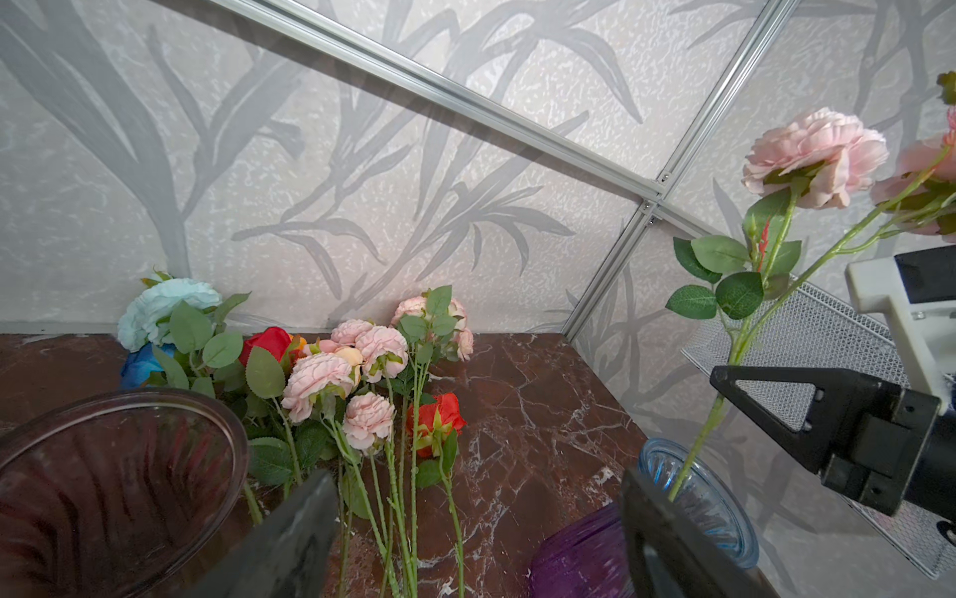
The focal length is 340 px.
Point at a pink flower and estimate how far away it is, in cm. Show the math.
Pixel: (370, 414)
Edge pixels: (345, 416), (391, 428)
Size in the image = √((391 - 345)² + (428 - 416)²) = 48 px
Actual size ≈ 5.5 cm
Depth = focal length · actual size / size in the image = 340 · 5.5 / 48 = 39.0 cm
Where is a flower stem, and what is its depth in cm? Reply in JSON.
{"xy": [250, 499], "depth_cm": 30.7}
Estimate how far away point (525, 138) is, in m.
0.520
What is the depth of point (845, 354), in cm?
49.2
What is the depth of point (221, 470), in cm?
17.7
